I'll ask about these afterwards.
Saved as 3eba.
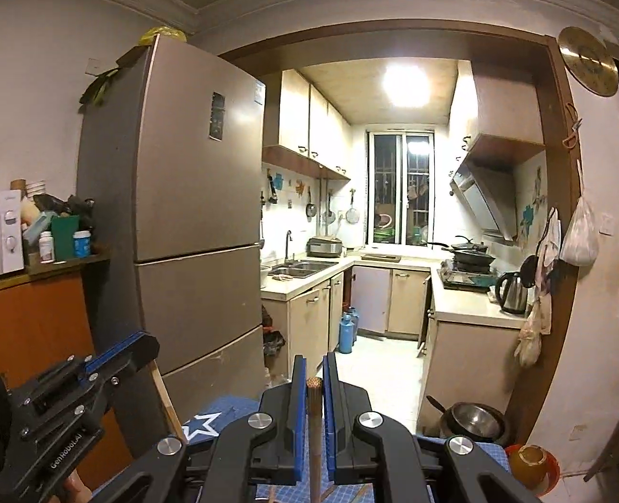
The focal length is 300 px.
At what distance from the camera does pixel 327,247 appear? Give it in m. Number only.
3.04
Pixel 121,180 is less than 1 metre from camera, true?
Yes.
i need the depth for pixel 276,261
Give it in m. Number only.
2.54
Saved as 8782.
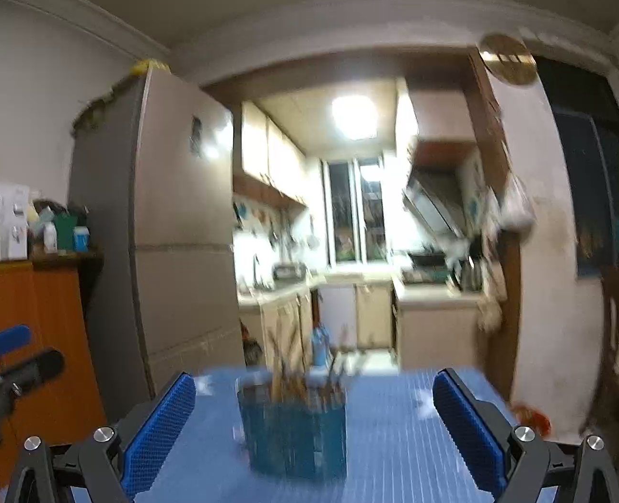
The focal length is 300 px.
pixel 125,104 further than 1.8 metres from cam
No.
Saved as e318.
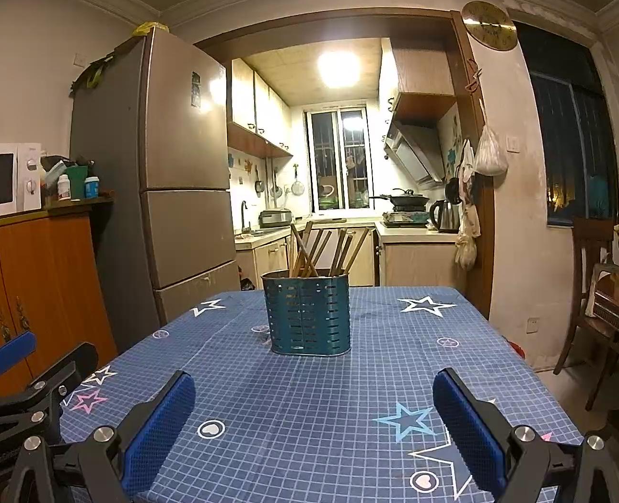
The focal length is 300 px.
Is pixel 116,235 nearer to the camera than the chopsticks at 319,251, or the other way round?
chopsticks at 319,251
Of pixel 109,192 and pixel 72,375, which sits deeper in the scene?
pixel 109,192
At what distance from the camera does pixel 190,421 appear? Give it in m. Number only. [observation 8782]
0.49
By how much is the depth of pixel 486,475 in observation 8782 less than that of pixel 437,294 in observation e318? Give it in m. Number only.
0.71
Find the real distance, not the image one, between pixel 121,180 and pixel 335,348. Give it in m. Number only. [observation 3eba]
2.31
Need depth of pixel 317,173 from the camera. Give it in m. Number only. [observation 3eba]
2.86
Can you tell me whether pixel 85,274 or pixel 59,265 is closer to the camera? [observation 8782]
pixel 59,265
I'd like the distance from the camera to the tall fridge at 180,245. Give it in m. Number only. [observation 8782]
0.99
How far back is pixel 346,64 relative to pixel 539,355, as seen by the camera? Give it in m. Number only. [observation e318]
1.05
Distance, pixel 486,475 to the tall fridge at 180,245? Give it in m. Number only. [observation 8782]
1.07
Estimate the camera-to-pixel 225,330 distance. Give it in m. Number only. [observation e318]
0.63
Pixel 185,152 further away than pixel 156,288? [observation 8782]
Yes.
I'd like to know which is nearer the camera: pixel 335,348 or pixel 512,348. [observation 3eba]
pixel 512,348
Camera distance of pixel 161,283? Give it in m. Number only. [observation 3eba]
0.76
